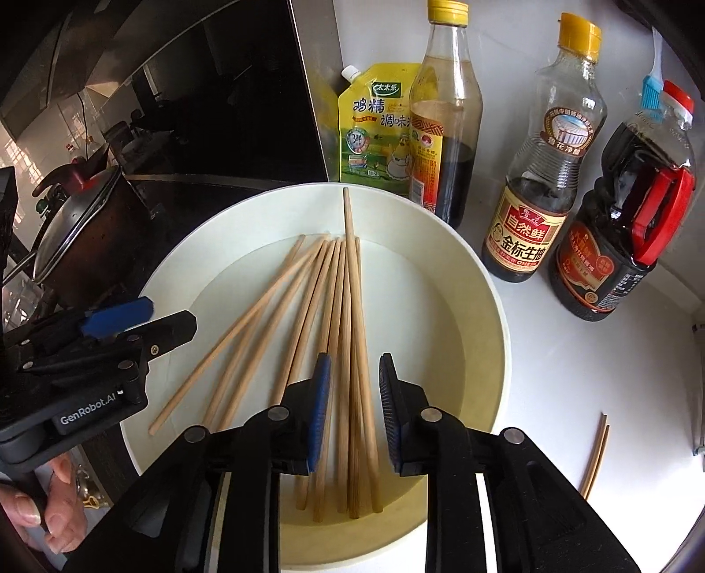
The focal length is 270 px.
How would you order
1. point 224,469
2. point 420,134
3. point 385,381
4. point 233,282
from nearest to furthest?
point 224,469
point 385,381
point 420,134
point 233,282

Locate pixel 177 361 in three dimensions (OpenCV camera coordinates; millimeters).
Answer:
(-169, 58, 214)

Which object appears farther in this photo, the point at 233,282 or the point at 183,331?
the point at 233,282

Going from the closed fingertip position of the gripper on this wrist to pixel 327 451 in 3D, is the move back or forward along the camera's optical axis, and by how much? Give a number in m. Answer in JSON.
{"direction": "forward", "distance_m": 0.037}

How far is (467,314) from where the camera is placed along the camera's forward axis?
18.9 cm

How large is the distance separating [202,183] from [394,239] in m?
0.432

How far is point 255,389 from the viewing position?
0.196 meters

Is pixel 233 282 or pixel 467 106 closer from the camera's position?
pixel 467 106

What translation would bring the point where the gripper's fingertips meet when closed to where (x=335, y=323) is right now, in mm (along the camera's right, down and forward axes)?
(-17, -18, 87)

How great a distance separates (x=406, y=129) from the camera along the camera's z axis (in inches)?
10.75

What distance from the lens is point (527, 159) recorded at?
0.156 meters

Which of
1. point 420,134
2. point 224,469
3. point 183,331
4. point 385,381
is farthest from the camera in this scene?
point 420,134

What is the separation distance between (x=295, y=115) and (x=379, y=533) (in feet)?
1.267

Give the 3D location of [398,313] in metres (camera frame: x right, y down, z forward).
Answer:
(0.036, 0.011, 0.220)

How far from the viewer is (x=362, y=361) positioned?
0.197 metres

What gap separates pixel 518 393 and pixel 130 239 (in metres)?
0.441

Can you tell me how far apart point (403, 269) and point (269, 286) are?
0.413ft

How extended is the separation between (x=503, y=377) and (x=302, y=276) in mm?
186

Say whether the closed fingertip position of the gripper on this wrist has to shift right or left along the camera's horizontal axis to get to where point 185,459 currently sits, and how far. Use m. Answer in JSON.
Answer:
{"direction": "left", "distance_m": 0.047}

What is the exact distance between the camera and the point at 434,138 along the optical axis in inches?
7.49

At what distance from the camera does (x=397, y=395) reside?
90 mm

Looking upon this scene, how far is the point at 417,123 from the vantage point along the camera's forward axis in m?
0.190

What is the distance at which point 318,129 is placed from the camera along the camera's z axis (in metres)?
0.273

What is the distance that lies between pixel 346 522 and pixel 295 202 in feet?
0.891

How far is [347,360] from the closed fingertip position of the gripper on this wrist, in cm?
7.0

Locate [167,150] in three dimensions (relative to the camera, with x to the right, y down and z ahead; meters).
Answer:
(-0.416, -0.333, 0.427)

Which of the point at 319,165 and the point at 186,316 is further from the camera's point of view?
the point at 319,165
